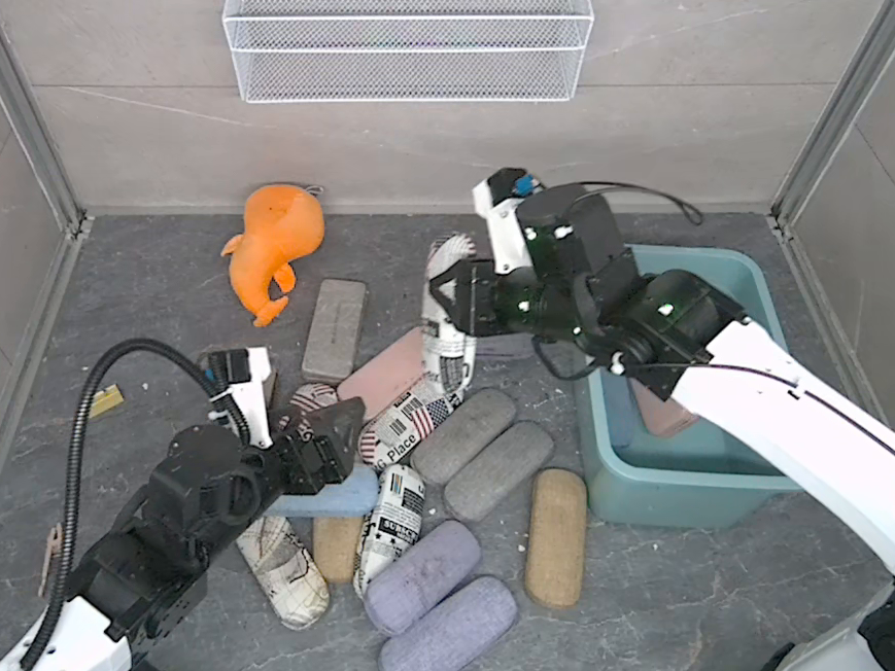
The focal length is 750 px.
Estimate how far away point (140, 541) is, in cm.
60.8
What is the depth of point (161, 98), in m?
1.099
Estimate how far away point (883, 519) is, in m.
0.447
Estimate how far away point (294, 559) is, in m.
0.841
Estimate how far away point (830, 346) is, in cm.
111.9
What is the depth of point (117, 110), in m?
1.119
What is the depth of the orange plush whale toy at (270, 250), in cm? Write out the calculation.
Real size ≈ 21.0 cm
Opposite edges: (244, 314), (296, 185)
Apparent size = √((296 - 244)² + (314 - 185)²) = 139 px
Distance = focal length · real size / apparent size = 750 · 21.0 / 139 = 113.3 cm
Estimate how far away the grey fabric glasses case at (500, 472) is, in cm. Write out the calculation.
Real size ≈ 16.2 cm
Opposite edges: (452, 513), (547, 430)
Apparent size = √((547 - 452)² + (513 - 430)²) = 126 px
Distance = focal length · real size / apparent size = 750 · 16.2 / 126 = 96.4 cm
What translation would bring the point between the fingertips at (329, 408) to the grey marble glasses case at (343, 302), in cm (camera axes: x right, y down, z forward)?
-0.8, -9.7, 31.7
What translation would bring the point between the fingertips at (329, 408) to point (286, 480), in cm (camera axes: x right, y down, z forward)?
-3.0, 4.9, -9.2
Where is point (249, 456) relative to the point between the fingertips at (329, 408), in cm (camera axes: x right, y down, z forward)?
-6.1, 2.5, -10.2
